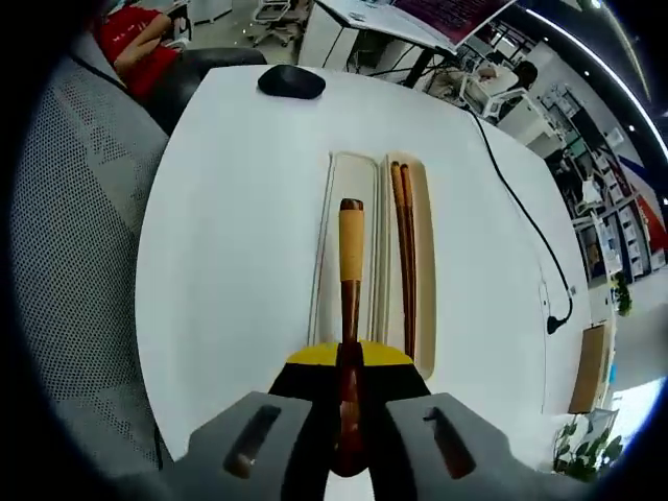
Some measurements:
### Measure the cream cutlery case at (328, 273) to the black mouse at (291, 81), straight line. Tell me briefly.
About 264 mm, straight-line.

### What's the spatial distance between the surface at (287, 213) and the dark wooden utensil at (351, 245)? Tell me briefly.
The distance is about 88 mm.

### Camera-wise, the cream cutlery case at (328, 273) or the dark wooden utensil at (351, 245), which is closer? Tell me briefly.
The dark wooden utensil is nearer the lens.

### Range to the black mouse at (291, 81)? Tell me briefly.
It's roughly 240 mm from the lens.

